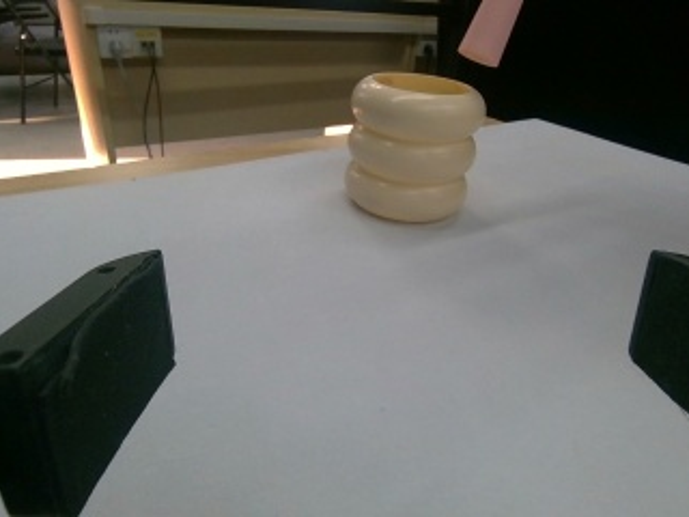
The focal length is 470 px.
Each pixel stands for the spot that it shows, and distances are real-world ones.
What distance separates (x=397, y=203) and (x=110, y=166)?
0.965 ft

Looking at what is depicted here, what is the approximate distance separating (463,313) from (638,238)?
0.692 ft

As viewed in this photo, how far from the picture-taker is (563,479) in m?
0.185

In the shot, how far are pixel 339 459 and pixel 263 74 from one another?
5.292 feet

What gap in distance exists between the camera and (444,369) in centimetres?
23.5

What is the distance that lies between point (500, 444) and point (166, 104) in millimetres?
1554

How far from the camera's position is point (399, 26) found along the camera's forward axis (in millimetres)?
1755

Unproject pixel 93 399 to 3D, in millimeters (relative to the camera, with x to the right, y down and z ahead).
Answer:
(-36, 20, 67)

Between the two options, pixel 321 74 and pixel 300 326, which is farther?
pixel 321 74

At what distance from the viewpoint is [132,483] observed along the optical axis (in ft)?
0.557

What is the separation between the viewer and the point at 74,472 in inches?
2.48

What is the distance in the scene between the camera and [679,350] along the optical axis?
0.082 m

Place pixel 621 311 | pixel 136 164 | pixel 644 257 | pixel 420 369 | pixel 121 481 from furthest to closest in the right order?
pixel 136 164, pixel 644 257, pixel 621 311, pixel 420 369, pixel 121 481

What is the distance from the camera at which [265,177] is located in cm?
43.5

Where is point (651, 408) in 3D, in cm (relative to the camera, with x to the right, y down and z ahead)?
(14.9, 7.3, 22.3)

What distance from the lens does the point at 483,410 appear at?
0.700ft

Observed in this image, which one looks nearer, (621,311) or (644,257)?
(621,311)

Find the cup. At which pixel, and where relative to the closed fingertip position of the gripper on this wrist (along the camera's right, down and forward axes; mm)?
(414, 147), offset (40, -83, 230)
